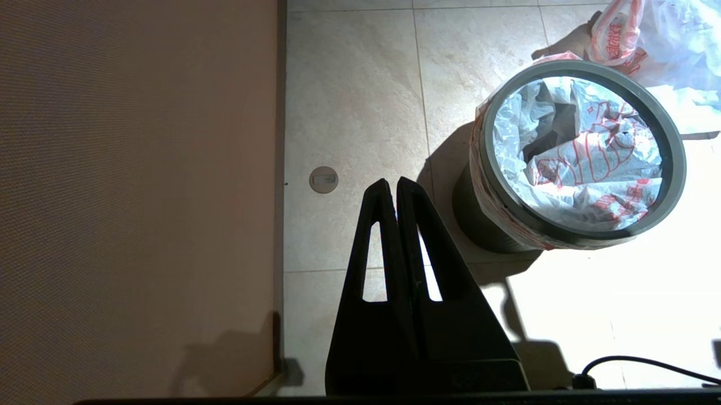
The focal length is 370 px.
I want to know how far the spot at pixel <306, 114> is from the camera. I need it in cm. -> 80.0cm
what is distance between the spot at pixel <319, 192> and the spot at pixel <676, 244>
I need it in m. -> 0.722m
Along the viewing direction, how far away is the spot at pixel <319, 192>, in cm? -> 74.8cm
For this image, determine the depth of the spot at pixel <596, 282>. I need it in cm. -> 69.9cm
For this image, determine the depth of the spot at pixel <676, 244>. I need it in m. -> 0.718m
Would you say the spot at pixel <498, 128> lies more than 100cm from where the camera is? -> no
